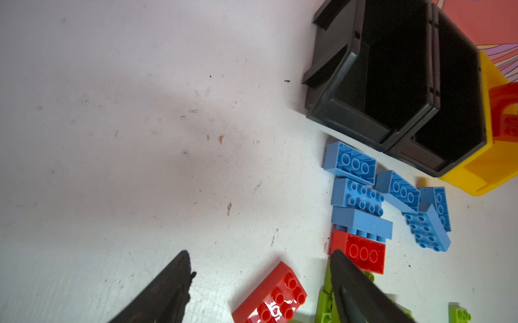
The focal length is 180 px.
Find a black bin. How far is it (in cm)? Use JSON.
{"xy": [371, 97], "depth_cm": 26.5}
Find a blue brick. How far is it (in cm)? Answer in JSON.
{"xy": [346, 163], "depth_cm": 21.4}
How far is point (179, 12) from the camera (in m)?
0.181
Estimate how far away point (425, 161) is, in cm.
25.4
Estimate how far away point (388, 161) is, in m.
0.278
